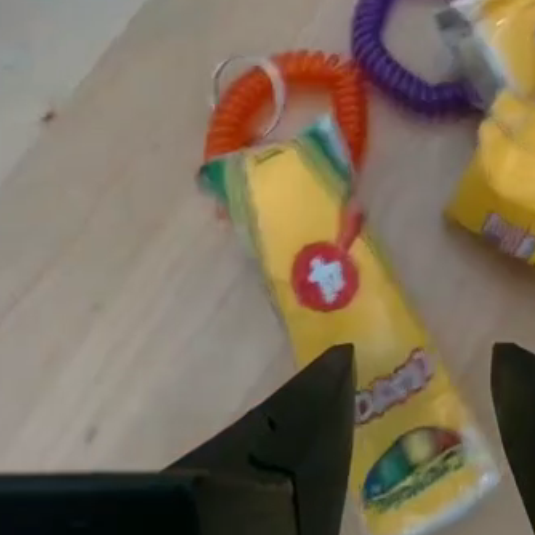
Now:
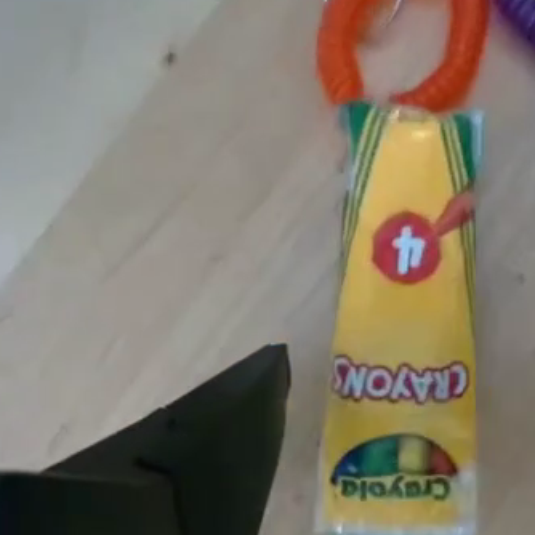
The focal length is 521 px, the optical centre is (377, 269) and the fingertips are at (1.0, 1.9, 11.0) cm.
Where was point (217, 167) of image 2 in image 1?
[97, 220]
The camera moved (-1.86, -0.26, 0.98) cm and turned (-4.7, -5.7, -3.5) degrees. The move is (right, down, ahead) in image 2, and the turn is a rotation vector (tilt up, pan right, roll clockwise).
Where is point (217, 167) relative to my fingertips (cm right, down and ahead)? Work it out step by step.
Match in image 1: (97, 220)
Lens distortion: small
Without the rotation = (97, 220) rotated by (4.7, 5.7, 3.5) degrees = (162, 165)
Disparity in x = 162 − 217 = -55 px
Pixels from centre = 162 − 377 = -215 px
Depth = (focal length × move right − pixels from centre × move ahead) ÷ disparity = (521 × (-1.86) − (-215) × 0.98) ÷ (-55) = (-969.06 − (-210.7)) ÷ (-55) = -758.36 ÷ (-55) = 13.8 cm
Right of the camera = (x − centre x) × depth ÷ focal length = (217 − 377) × 13.8 ÷ 521 = -4.2 cm
Down from the camera = (y − centre y) × depth ÷ focal length = (167 − 269) × 13.8 ÷ 521 = -2.7 cm
Offset = (right, down, depth) − fingertips = (-4.2, -2.7, 13.8) − (1.0, 1.9, 11.0) = (-5.2, -4.6, 2.8) cm
Between the fingers? no
